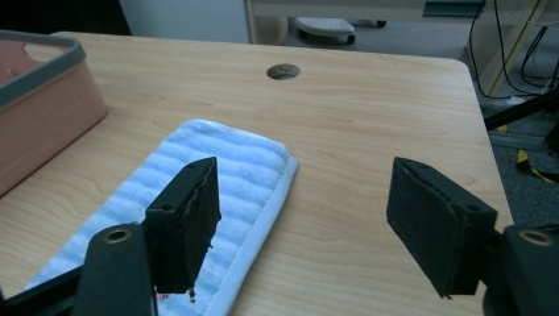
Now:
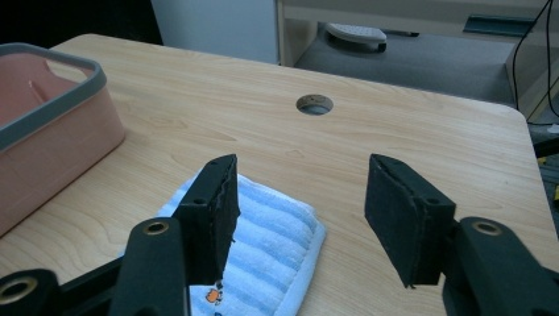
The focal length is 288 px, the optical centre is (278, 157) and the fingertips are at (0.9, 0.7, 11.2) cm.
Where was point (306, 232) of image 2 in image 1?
[279, 161]
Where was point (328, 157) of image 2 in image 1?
[298, 110]
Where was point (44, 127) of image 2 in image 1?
[30, 93]
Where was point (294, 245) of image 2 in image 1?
[269, 171]
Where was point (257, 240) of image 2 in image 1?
[236, 171]
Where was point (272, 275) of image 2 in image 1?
[251, 195]
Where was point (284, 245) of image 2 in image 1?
[260, 172]
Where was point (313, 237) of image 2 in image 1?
[286, 166]
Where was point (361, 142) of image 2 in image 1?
[327, 97]
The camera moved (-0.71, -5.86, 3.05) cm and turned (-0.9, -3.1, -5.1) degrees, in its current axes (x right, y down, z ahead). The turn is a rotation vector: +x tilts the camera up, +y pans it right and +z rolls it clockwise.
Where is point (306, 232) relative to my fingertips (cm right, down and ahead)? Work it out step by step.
Match in image 1: (279, 161)
Lens distortion: small
Without the rotation = (279, 161) rotated by (0.9, 3.1, 5.1) degrees = (294, 157)
Parallax in y = 157 - 232 = -75 px
Pixels from centre = 157 - 157 = 0 px
Depth = (focal length · move down - pixels from centre · move ahead) / parallax = (288 · (-5.86) - 0 · 3.05) / (-75) = (-1687.68 - 0) / (-75) = -1687.68 / (-75) = 22.5 cm
Right of the camera = (x - centre x) · depth / focal length = (306 - 278) · 22.5 / 288 = 2.2 cm
Down from the camera = (y - centre y) · depth / focal length = (232 - 157) · 22.5 / 288 = 5.9 cm
From the fingertips = (right, down, depth) - fingertips = (2.2, 5.9, 22.5) - (0.9, 0.7, 11.2) = (1.3, 5.2, 11.3) cm
Between the fingers? no
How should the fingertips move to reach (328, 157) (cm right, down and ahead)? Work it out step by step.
Match in image 1: (298, 110)
Lens distortion: small
Without the rotation = (298, 110) rotated by (0.9, 3.1, 5.1) degrees = (318, 108)
Parallax in y = 108 - 157 = -49 px
Pixels from centre = 108 - 157 = -49 px
Depth = (focal length · move down - pixels from centre · move ahead) / parallax = (288 · (-5.86) - (-49) · 3.05) / (-49) = (-1687.68 - (-149.45)) / (-49) = -1538.23 / (-49) = 31.4 cm
Right of the camera = (x - centre x) · depth / focal length = (328 - 278) · 31.4 / 288 = 5.5 cm
Down from the camera = (y - centre y) · depth / focal length = (157 - 157) · 31.4 / 288 = 0.0 cm
From the fingertips = (right, down, depth) - fingertips = (5.5, 0.0, 31.4) - (0.9, 0.7, 11.2) = (4.6, -0.7, 20.2) cm
Between the fingers? no
